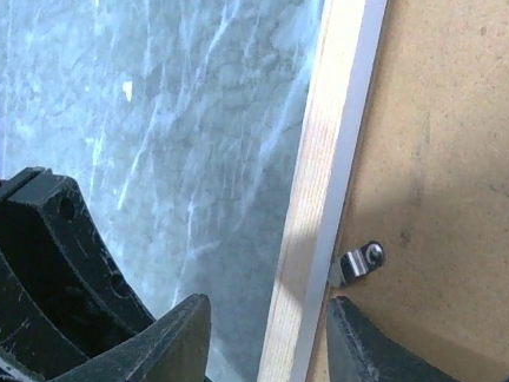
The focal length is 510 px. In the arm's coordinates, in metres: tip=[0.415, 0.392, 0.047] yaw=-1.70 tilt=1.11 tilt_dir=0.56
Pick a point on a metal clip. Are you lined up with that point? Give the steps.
Metal clip: at (361, 261)
Going straight down, the gripper lands at: (298, 301)
Error right in the image ≈ 0.020 m
Error up in the image ≈ 0.014 m
Image right, in the arm's axes = (cos(yaw), sin(yaw)) = (cos(-1.70), sin(-1.70)) = (-0.129, -0.992)
Image up, in the arm's axes = (-sin(yaw), cos(yaw)) = (0.992, -0.129)
Move = error right × image right + error up × image up = 0.020 × (-0.129, -0.992) + 0.014 × (0.992, -0.129) = (0.011, -0.022) m
Target = tip + move = (0.415, 0.392) + (0.011, -0.022) = (0.426, 0.370) m
Length of the move = √(0.011² + (-0.022)²) = 0.025 m
Lined up (within 0.02 m)? 0.025 ≥ 0.02, so no
